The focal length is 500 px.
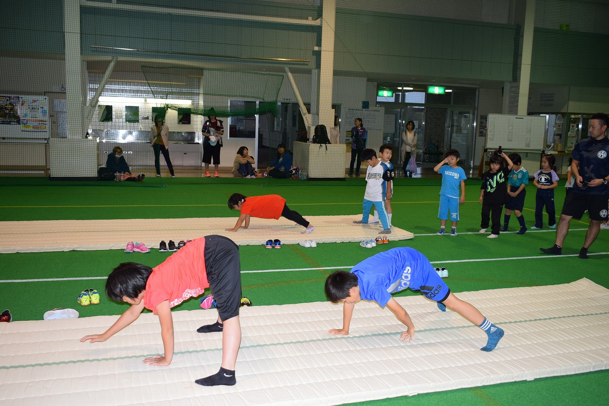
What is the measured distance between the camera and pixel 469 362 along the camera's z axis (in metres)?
3.75

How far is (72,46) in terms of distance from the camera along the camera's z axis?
13500 millimetres

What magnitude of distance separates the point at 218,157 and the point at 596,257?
11372 mm

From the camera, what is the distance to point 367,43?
16172 mm

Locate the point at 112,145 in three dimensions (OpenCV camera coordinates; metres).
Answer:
(-6.61, -1.97, 17.09)

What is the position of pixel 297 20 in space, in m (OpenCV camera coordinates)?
(-0.21, -5.54, 15.06)

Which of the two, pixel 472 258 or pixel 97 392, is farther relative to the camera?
pixel 472 258

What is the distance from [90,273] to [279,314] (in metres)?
2.51

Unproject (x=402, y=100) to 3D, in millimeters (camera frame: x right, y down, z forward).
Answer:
(4021, -4237, 20422)

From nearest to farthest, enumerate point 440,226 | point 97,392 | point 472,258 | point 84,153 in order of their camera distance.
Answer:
point 97,392 → point 472,258 → point 440,226 → point 84,153

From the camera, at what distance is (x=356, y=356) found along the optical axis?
12.6 feet

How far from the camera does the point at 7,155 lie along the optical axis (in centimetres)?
1619

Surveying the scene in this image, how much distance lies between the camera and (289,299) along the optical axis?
5.16 meters

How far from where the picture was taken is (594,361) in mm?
3803

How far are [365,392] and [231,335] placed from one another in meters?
0.97

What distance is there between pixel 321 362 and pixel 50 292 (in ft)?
10.1

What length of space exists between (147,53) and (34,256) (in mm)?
9516

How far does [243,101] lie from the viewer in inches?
734

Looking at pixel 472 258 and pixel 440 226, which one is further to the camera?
pixel 440 226

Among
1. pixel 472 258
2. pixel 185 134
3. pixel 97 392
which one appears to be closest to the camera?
pixel 97 392

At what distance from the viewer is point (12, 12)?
13.3 metres

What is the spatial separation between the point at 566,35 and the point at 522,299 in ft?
52.6
